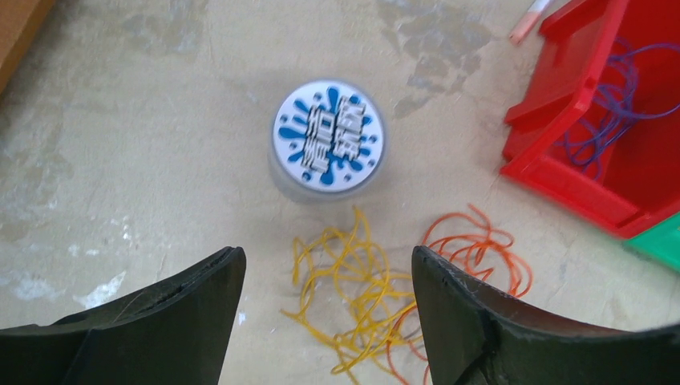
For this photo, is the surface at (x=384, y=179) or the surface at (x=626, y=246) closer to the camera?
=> the surface at (x=384, y=179)
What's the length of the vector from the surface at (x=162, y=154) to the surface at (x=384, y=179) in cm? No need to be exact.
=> 15 cm
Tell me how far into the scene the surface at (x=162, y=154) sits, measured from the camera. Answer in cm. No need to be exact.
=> 23 cm
